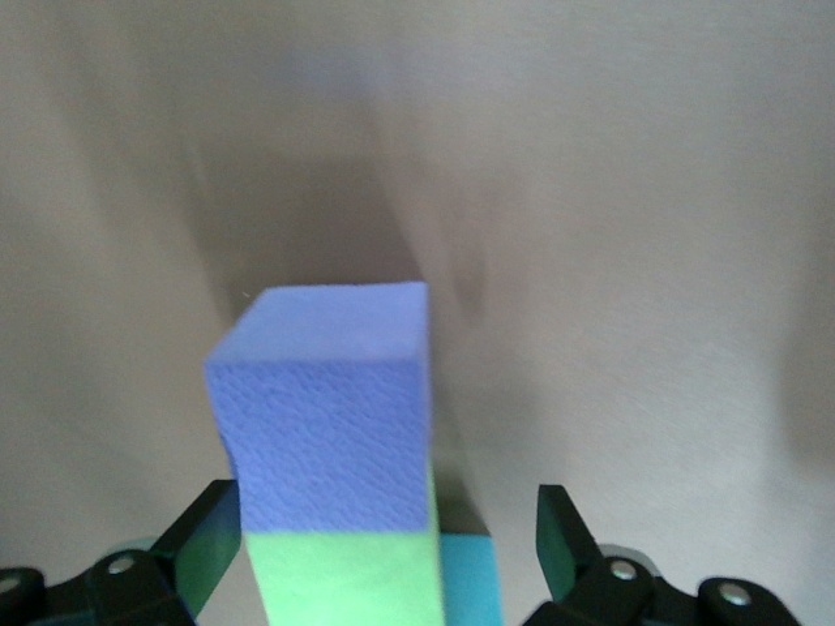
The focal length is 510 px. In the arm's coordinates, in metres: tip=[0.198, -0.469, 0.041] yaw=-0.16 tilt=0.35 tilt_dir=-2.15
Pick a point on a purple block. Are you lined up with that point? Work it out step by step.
Purple block: pixel (326, 393)
Where the gripper would land: (389, 509)
Gap right in the picture ~ -0.013 m
Gap up in the picture ~ 0.050 m
Picture right, in the arm's axes = (cos(yaw), sin(yaw)) = (cos(-0.16), sin(-0.16)) = (0.987, -0.159)
Picture up, in the arm's axes = (-sin(yaw), cos(yaw)) = (0.159, 0.987)
Move = gap right * picture right + gap up * picture up = -0.013 * (0.987, -0.159) + 0.050 * (0.159, 0.987) = (-0.005, 0.051) m
New position = tip + move = (0.198, -0.469) + (-0.005, 0.051) = (0.193, -0.418) m
Distance to move = sqrt((-0.005)**2 + 0.051**2) = 0.051 m
Lined up (within 0.02 m)? 0.051 >= 0.02, so no
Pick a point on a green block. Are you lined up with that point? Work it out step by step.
Green block: pixel (346, 574)
Where the gripper would land: (389, 509)
Gap right in the picture ~ -0.012 m
Gap up in the picture ~ -0.018 m
Picture right, in the arm's axes = (cos(yaw), sin(yaw)) = (cos(-0.16), sin(-0.16)) = (0.987, -0.159)
Picture up, in the arm's axes = (-sin(yaw), cos(yaw)) = (0.159, 0.987)
Move = gap right * picture right + gap up * picture up = -0.012 * (0.987, -0.159) + (-0.018) * (0.159, 0.987) = (-0.015, -0.016) m
New position = tip + move = (0.198, -0.469) + (-0.015, -0.016) = (0.183, -0.485) m
Distance to move = sqrt((-0.015)**2 + (-0.016)**2) = 0.022 m
Lined up (within 0.02 m)? 0.022 >= 0.02, so no
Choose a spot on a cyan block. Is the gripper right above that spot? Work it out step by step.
Cyan block: pixel (474, 586)
Where the gripper would land: (389, 509)
Gap right in the picture ~ 0.028 m
Gap up in the picture ~ -0.083 m
Picture right, in the arm's axes = (cos(yaw), sin(yaw)) = (cos(-0.16), sin(-0.16)) = (0.987, -0.159)
Picture up, in the arm's axes = (-sin(yaw), cos(yaw)) = (0.159, 0.987)
Move = gap right * picture right + gap up * picture up = 0.028 * (0.987, -0.159) + (-0.083) * (0.159, 0.987) = (0.014, -0.086) m
New position = tip + move = (0.198, -0.469) + (0.014, -0.086) = (0.212, -0.555) m
Distance to move = sqrt(0.014**2 + (-0.086)**2) = 0.087 m
Lined up (within 0.02 m)? 0.087 >= 0.02, so no
